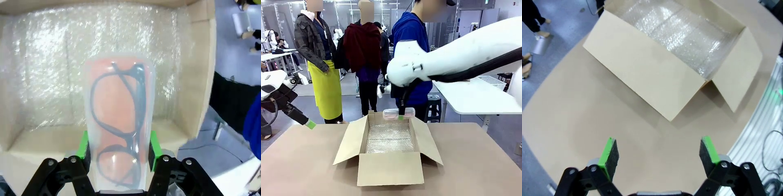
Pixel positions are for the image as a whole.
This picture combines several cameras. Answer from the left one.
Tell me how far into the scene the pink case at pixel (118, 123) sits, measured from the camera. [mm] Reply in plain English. 117 mm from the camera.
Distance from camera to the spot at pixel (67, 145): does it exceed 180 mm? yep
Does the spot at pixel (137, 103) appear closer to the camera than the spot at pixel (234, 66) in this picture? yep
